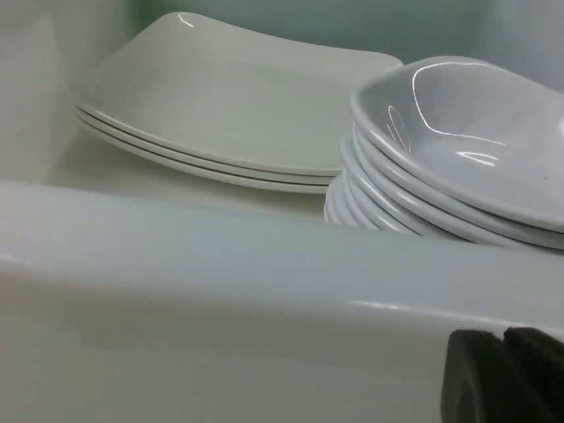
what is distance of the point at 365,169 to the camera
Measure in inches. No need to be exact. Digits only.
9

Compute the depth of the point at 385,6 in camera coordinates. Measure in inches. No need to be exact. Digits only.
22

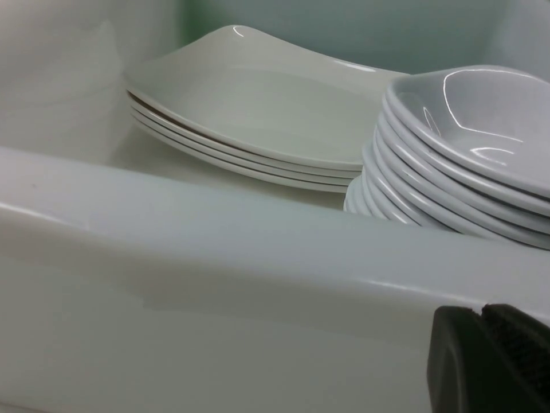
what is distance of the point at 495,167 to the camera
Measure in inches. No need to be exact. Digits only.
7

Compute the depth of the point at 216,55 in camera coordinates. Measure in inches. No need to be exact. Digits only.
21

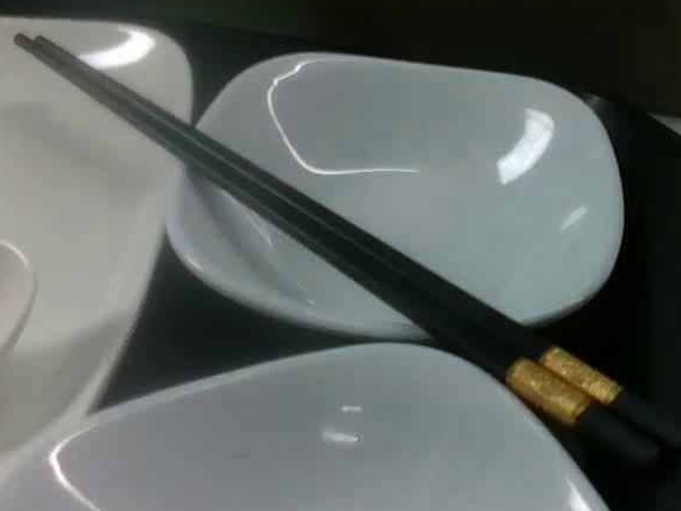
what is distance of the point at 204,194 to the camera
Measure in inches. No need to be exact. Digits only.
12

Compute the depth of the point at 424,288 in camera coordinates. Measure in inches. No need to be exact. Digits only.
11

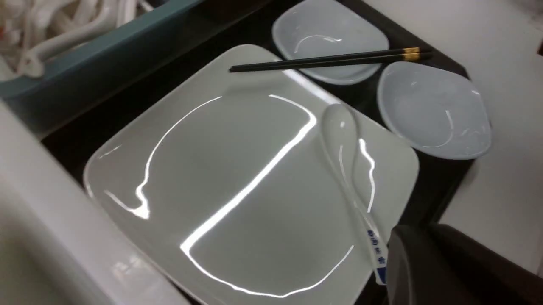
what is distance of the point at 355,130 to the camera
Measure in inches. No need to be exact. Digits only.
15

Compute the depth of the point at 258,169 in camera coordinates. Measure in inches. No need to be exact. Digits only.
14

